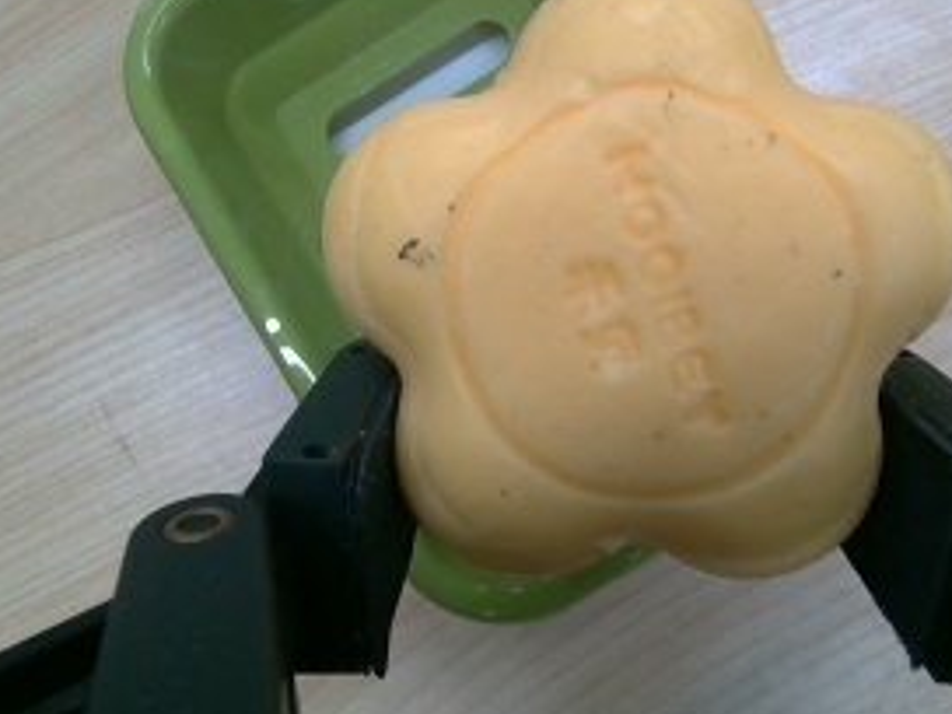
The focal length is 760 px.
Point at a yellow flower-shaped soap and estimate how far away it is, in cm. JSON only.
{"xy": [649, 239], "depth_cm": 6.0}
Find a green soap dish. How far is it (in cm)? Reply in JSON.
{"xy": [281, 40], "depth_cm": 15.8}
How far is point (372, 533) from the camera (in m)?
0.074
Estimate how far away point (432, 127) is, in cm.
6.5
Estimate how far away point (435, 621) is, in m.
0.164
